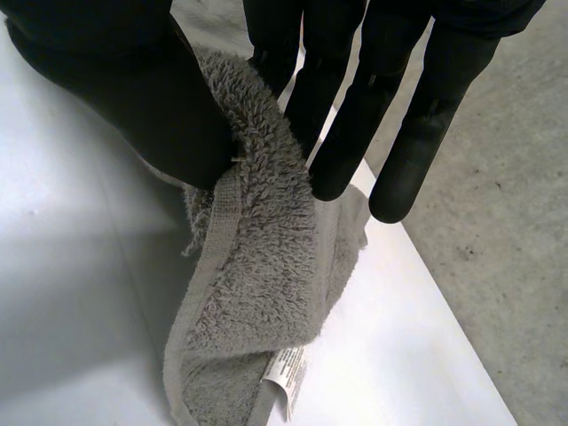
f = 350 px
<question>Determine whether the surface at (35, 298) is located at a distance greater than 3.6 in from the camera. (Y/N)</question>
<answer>Y</answer>
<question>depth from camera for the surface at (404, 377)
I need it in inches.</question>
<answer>14.2</answer>
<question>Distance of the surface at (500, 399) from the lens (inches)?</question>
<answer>21.6</answer>
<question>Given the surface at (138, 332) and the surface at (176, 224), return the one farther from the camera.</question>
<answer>surface at (176, 224)</answer>
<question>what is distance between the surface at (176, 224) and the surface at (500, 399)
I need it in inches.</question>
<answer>23.4</answer>
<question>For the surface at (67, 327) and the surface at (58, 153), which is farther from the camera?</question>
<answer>surface at (58, 153)</answer>
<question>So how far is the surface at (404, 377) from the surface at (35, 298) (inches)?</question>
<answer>13.4</answer>
